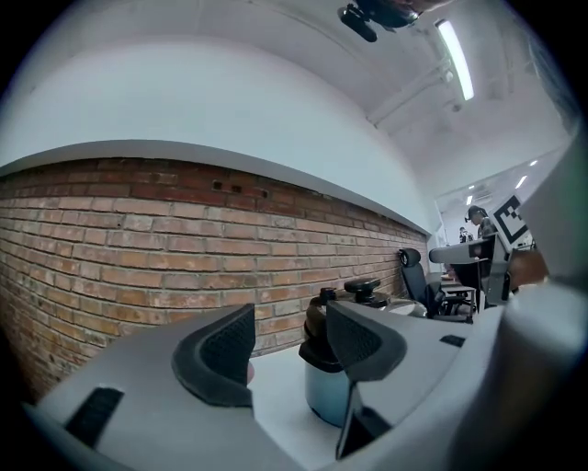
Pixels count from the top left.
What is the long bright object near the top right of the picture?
a ceiling light
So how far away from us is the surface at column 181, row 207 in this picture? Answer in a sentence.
From the viewpoint of this photo, the surface at column 181, row 207 is 40.3 centimeters away.
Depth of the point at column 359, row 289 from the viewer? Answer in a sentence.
The range from the camera to the point at column 359, row 289 is 23.1 centimeters.
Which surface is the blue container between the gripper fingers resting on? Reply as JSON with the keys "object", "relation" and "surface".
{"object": "blue container", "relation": "on", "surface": "white tabletop"}
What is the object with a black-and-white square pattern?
a square marker or sign
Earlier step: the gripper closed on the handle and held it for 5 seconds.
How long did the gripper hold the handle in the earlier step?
5 seconds
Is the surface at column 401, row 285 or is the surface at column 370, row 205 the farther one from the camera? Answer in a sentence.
Of the surface at column 401, row 285 and the surface at column 370, row 205, the one farther from the camera is the surface at column 401, row 285.
